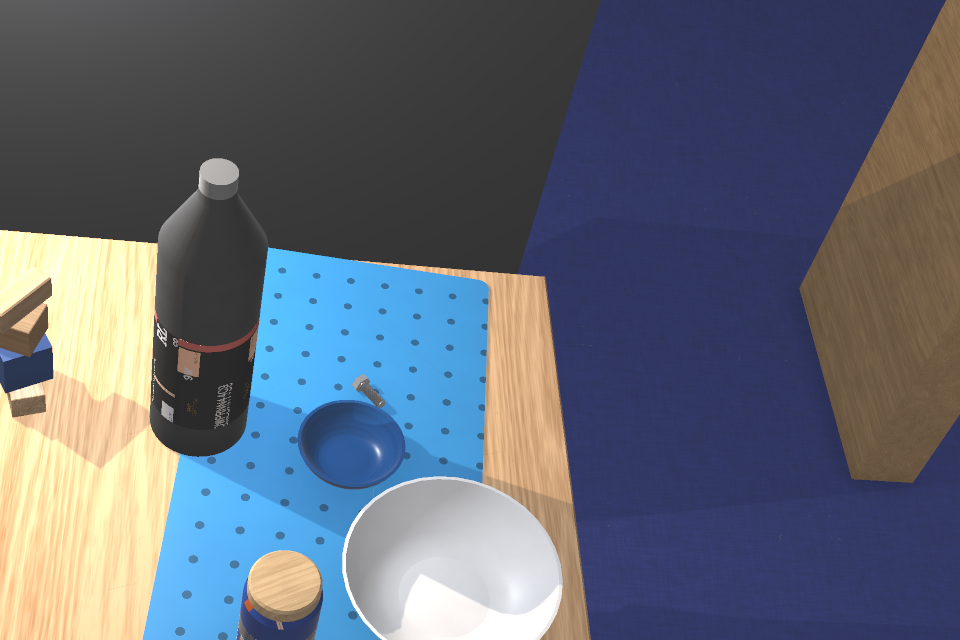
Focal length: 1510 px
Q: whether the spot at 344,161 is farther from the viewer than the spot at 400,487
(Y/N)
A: Y
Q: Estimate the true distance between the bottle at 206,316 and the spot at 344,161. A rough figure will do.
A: 0.5 m
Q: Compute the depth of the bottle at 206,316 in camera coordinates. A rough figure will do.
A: 1.2 m
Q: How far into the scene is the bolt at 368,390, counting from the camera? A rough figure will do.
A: 1.4 m
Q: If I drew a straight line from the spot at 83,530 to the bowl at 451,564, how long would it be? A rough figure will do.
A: 0.3 m
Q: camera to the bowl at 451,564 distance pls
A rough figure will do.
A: 1.3 m
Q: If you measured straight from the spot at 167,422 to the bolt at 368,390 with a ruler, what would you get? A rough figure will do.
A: 0.2 m
